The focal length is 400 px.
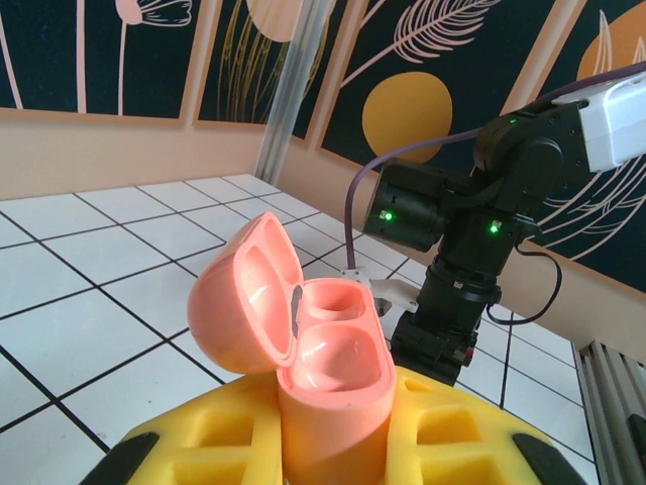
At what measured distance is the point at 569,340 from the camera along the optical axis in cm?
71.7

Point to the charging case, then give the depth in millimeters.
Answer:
(324, 349), 83 millimeters

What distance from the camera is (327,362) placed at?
0.265 ft

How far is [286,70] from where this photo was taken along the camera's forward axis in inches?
32.51

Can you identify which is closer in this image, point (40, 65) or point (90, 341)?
point (90, 341)

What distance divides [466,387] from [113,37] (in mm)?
602

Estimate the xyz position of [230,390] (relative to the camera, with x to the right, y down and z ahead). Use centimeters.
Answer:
(-1.8, 2.8, 7.8)

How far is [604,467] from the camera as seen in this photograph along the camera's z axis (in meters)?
0.408

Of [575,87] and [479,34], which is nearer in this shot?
[575,87]

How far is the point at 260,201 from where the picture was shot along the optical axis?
0.756m

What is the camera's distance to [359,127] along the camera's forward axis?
2.678 ft

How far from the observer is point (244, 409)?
71 mm

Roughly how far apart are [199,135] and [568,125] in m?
0.589

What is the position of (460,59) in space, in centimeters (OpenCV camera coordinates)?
(24.9, -33.1, 70.7)

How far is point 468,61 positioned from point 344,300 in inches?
28.88

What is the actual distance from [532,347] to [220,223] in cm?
50.8

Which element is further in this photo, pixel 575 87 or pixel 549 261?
pixel 549 261

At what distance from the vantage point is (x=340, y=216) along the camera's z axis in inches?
34.41
